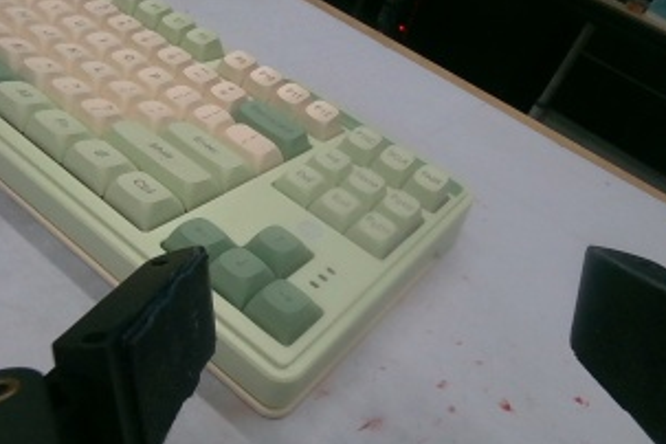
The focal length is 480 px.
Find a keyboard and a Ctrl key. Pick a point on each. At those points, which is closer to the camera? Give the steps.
Keyboard: pixel (165, 148), depth ≈ 18.9 cm
Ctrl key: pixel (137, 196), depth ≈ 16.5 cm
Depths: 16.5 < 18.9
Closer to the camera: Ctrl key
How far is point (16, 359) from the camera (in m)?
0.14
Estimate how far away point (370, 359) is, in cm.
18.5
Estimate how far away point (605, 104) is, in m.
1.50
